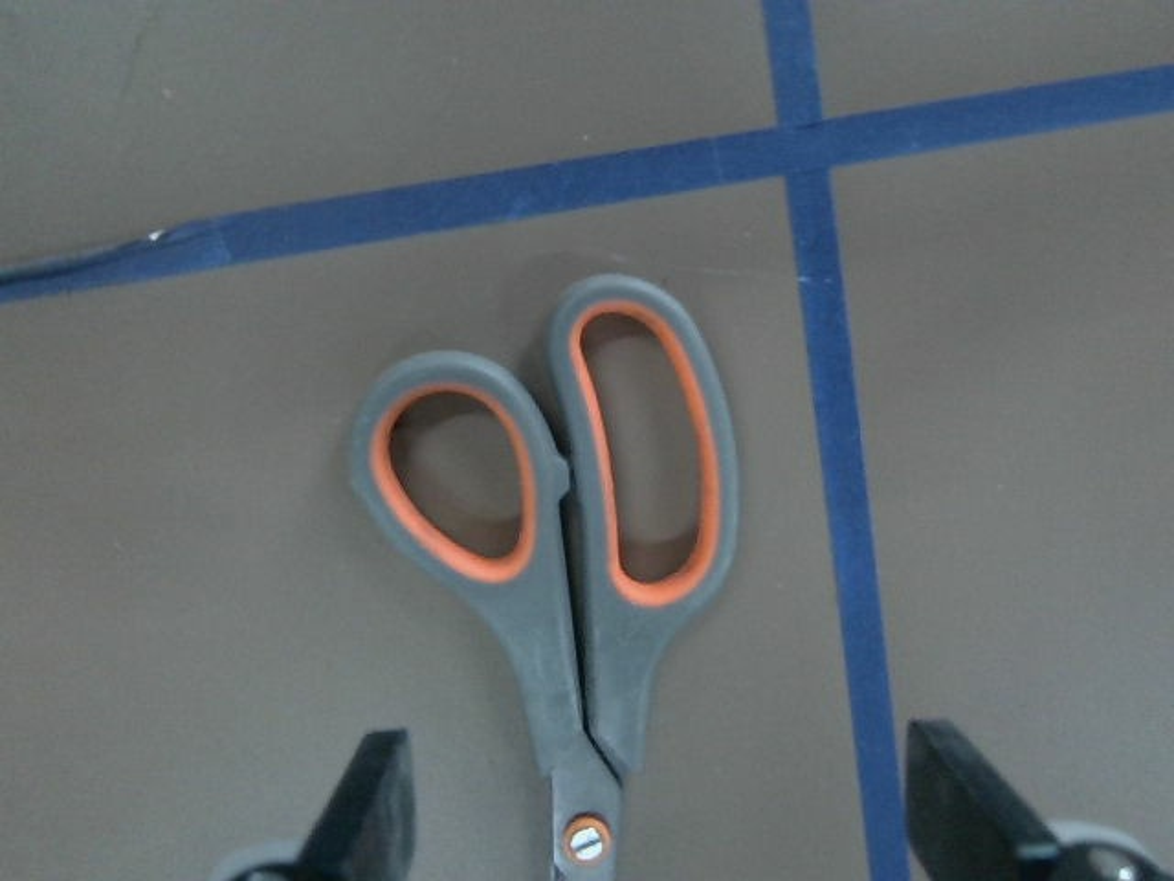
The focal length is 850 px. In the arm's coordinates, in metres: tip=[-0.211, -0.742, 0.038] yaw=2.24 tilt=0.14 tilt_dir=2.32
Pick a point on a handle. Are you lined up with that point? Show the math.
Handle: pixel (633, 615)
Going straight down, the gripper lands at: (631, 699)
Error right in the picture ≈ 0.001 m
Error up in the picture ≈ 0.019 m
Picture right, in the arm's axes = (cos(yaw), sin(yaw)) = (cos(2.24), sin(2.24)) = (-0.620, 0.784)
Picture up, in the arm's axes = (-sin(yaw), cos(yaw)) = (-0.784, -0.620)
Move = error right · picture right + error up · picture up = 0.001 · (-0.620, 0.784) + 0.019 · (-0.784, -0.620) = (-0.016, -0.011) m
Target = tip + move = (-0.211, -0.742) + (-0.016, -0.011) = (-0.227, -0.753) m
Length of the move = √((-0.016)² + (-0.011)²) = 0.019 m
Lined up (within 0.02 m)? 0.019 < 0.02, so yes
